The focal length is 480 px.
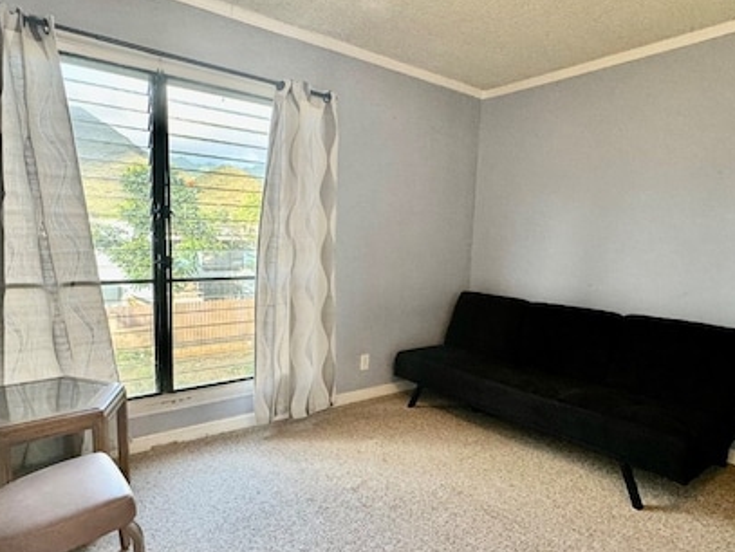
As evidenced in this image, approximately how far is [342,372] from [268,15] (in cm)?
220

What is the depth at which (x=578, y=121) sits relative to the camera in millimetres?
3268

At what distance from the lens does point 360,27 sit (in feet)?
9.39

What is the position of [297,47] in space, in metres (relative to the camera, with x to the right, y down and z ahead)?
(-0.41, -1.34, 2.95)

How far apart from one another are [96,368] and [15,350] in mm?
323

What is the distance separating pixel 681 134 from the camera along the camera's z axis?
110 inches

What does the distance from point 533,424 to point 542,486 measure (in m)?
0.36

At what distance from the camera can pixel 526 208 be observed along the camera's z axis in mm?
3571

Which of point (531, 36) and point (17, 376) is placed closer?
point (17, 376)

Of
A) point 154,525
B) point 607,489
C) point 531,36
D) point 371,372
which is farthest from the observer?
point 371,372

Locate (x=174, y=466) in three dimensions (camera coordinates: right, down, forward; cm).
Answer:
(-98, 98, 240)

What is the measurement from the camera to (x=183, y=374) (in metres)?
2.69

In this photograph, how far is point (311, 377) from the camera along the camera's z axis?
3.01 meters

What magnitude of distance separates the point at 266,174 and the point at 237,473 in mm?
1623

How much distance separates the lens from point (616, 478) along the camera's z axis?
2.38 m

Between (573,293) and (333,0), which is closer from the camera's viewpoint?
(333,0)

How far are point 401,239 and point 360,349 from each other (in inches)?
33.5

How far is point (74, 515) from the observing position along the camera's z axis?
1325mm

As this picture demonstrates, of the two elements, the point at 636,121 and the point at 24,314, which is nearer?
the point at 24,314

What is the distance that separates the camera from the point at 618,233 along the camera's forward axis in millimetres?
3077

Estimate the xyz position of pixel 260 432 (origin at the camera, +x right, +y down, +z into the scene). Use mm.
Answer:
(-640, 948, 2849)

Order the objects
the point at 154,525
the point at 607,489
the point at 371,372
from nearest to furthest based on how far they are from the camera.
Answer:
1. the point at 154,525
2. the point at 607,489
3. the point at 371,372

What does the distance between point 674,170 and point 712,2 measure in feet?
2.72
